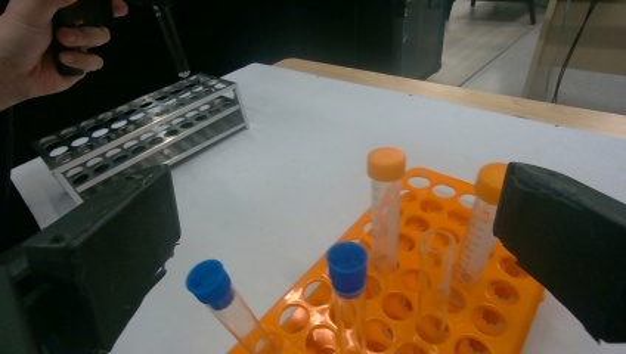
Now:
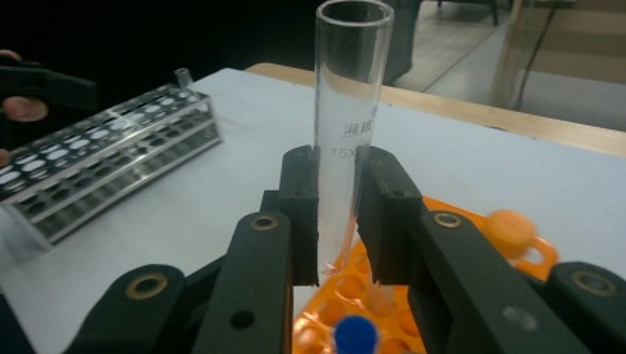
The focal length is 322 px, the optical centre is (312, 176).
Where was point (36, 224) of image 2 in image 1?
[80, 193]
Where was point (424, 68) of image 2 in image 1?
[454, 68]
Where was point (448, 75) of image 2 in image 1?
[479, 76]
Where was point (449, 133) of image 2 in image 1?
[469, 120]
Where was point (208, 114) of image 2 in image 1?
[235, 100]
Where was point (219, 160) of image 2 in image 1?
[243, 143]
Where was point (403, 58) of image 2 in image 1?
[432, 57]
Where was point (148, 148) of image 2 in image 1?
[178, 130]
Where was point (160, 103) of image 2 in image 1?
[190, 90]
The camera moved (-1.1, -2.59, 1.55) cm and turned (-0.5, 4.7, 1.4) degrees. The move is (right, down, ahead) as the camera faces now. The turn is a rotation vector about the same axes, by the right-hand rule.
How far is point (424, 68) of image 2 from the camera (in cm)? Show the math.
In image 1: (454, 68)
Lens distortion: small
Corrected for the turn = (454, 68) rotated by (0.5, -4.7, -1.4) degrees = (421, 65)
Disparity in x = 421 − 424 = -3 px, too small to triangulate
Estimated depth ≈ 231.5 cm
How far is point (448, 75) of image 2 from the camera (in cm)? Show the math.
In image 1: (479, 76)
Lens distortion: small
Corrected for the turn = (479, 76) rotated by (0.5, -4.7, -1.4) degrees = (445, 73)
Disparity in x = 445 − 448 = -3 px, too small to triangulate
Estimated depth ≈ 219.1 cm
